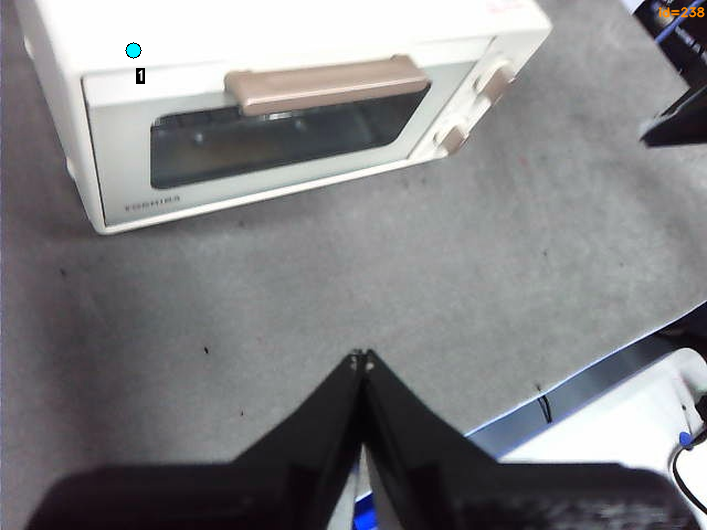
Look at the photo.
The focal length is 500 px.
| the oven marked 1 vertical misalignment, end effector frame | up: 84 mm |
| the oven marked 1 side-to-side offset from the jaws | left: 117 mm |
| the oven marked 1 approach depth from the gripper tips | 174 mm |
